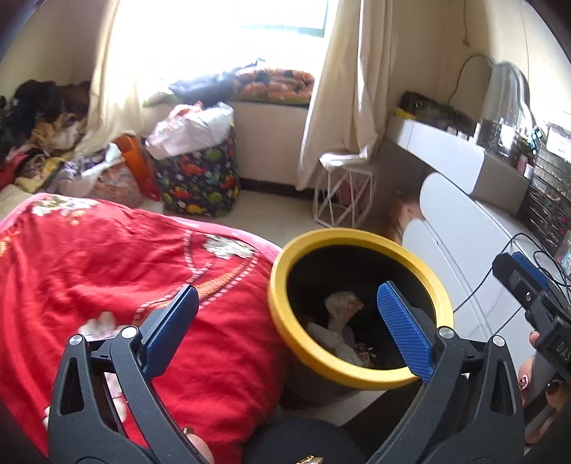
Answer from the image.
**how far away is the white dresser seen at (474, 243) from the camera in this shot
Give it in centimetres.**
41.3 centimetres

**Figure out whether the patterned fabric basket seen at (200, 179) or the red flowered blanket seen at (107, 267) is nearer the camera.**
The red flowered blanket

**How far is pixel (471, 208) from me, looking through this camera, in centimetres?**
43.7 centimetres

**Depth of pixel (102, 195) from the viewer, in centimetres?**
94.4 centimetres

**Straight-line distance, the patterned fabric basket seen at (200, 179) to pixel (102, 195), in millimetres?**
638 millimetres

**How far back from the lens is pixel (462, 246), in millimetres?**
460 millimetres

